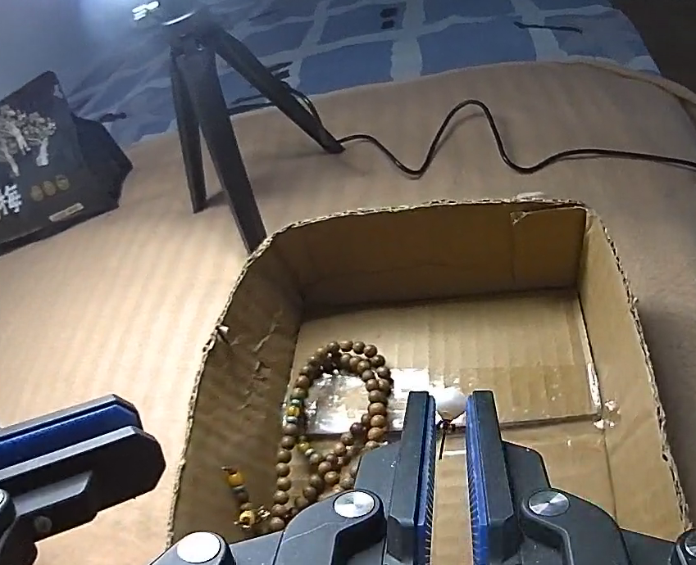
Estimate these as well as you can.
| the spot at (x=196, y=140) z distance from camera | 35.8 cm |
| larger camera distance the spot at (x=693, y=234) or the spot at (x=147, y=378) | The spot at (x=147, y=378) |
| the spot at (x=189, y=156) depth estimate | 36.7 cm |
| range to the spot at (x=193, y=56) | 27.7 cm |
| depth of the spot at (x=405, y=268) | 25.7 cm |
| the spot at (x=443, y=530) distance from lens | 19.3 cm |
